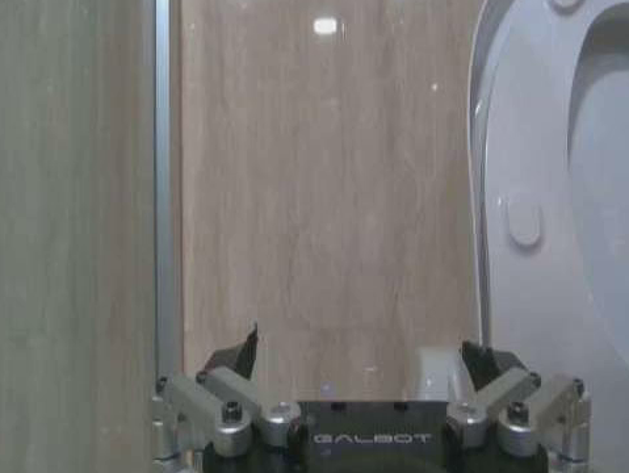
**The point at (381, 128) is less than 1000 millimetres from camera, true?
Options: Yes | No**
Yes

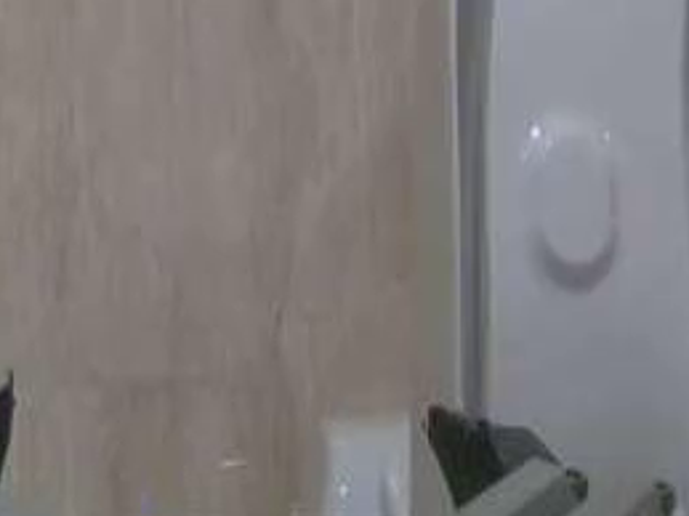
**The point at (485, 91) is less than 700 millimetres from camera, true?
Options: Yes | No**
Yes

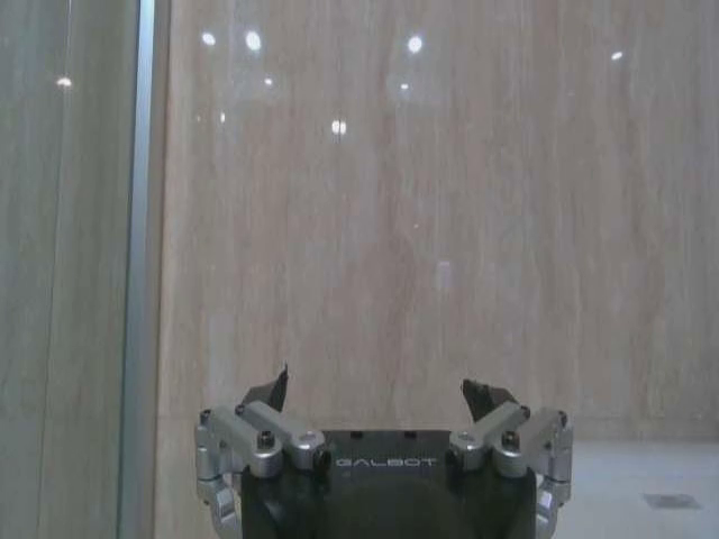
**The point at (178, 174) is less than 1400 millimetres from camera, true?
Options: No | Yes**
Yes

